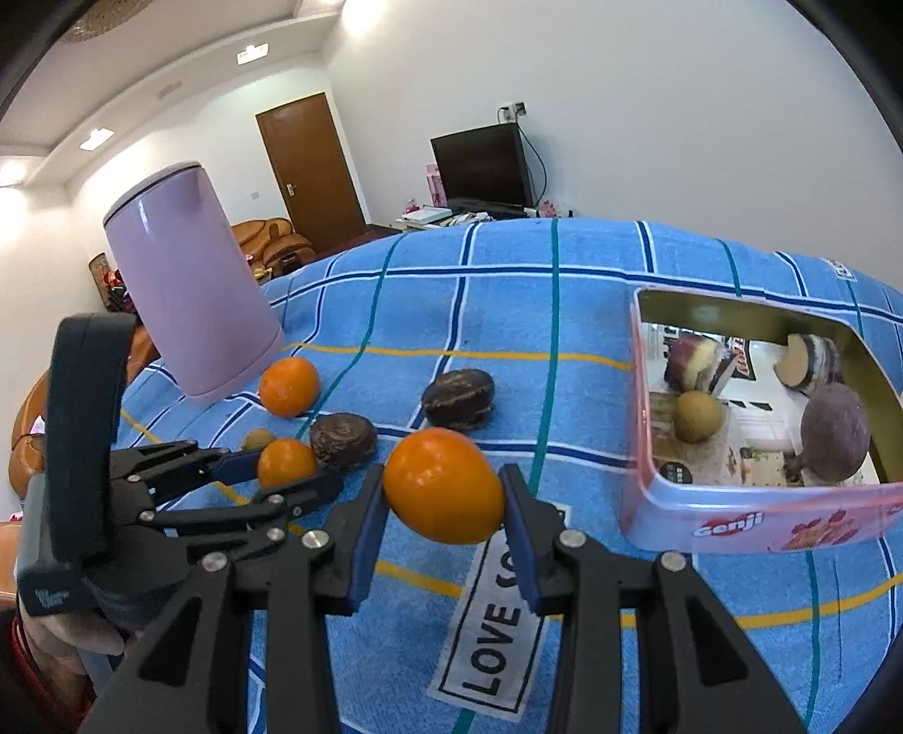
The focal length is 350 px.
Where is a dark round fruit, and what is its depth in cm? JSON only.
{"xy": [459, 398], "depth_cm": 18.1}
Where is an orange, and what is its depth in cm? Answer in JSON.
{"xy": [440, 485], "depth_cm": 9.6}
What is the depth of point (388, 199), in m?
3.246
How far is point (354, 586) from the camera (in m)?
0.065
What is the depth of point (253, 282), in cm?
31.2
